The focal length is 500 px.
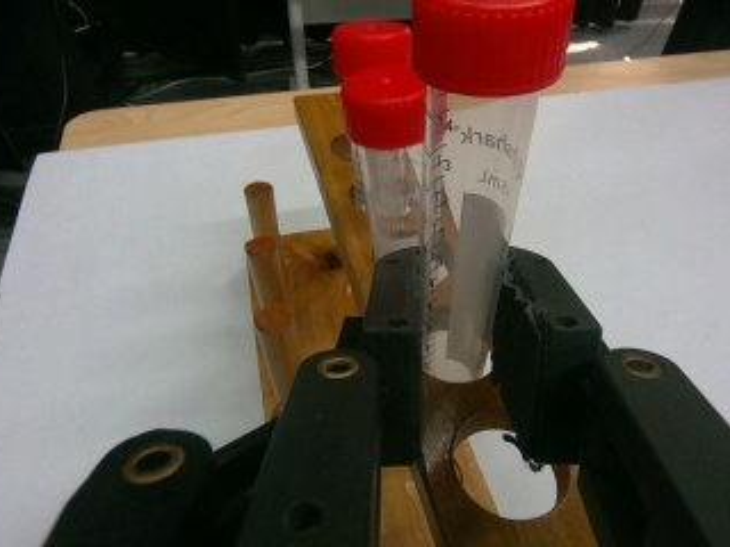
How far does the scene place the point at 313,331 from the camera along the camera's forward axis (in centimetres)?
20.7

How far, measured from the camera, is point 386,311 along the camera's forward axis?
8.1cm

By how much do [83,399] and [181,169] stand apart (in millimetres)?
160

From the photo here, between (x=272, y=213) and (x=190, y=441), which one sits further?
(x=272, y=213)

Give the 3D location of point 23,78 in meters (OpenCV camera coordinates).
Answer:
(-0.761, -0.439, 1.186)

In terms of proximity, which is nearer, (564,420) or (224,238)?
(564,420)

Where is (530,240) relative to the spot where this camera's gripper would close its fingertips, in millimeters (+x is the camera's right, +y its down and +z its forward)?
(72, -26, 158)

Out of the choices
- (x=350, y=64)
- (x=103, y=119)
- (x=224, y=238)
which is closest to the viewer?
(x=350, y=64)

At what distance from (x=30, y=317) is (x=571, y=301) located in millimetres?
240

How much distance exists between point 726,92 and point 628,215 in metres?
0.243

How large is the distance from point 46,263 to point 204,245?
0.074 m

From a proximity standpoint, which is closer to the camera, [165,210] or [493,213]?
[493,213]

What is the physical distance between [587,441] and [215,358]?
175mm

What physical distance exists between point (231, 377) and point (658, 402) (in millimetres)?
179

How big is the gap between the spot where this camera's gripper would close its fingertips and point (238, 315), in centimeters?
14.6

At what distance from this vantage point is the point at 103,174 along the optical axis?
0.314m

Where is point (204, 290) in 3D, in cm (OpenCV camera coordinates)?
(-7.6, 0.8, 24.5)

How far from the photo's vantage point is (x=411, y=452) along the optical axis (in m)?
0.082

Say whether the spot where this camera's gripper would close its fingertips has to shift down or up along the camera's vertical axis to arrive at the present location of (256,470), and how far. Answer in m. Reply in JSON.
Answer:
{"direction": "down", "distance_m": 0.020}

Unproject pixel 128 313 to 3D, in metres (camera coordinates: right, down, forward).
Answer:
(-0.106, 0.018, 0.236)

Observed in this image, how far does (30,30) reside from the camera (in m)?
1.142

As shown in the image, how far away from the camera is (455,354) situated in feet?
0.294

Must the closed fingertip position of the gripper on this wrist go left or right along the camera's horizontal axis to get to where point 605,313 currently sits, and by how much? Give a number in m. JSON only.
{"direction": "right", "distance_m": 0.097}

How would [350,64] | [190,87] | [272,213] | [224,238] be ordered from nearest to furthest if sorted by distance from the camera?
[350,64] < [272,213] < [224,238] < [190,87]

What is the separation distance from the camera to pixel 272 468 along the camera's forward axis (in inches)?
2.12

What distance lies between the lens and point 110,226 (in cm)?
27.9

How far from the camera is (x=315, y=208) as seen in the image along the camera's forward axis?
291mm
